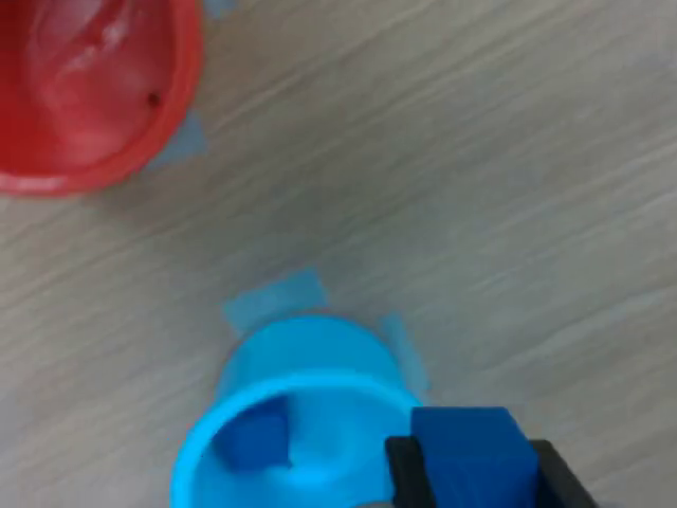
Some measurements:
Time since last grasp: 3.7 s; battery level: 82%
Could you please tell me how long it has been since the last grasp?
3.7 s.
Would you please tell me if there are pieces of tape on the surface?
Yes, there are.
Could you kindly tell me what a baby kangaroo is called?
A joey.
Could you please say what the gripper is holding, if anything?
A dark blue cube.
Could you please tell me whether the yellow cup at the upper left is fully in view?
It's red, and only partly in view.
Based on this photo, what's the distance between the dark blue cube at (470, 458) and the spot at (200, 225)? Answer in centimetres. Round it.
16 cm
